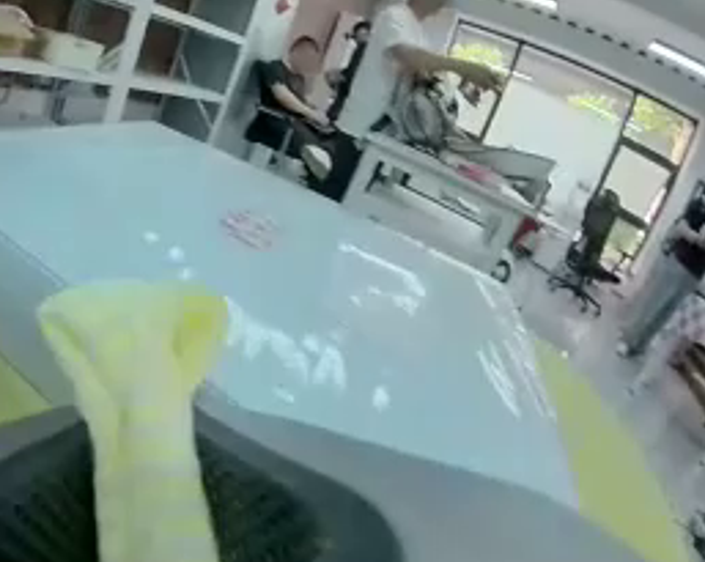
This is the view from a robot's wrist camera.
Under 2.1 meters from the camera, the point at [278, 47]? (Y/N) N.
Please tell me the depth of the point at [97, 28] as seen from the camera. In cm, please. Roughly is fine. About 184 centimeters.
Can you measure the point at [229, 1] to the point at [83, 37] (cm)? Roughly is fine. About 108 centimeters.
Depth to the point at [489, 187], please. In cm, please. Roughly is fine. About 139 centimeters.
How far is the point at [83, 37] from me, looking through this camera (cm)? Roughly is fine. About 178 centimeters.
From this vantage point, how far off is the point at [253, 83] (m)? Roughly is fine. About 2.79 meters.
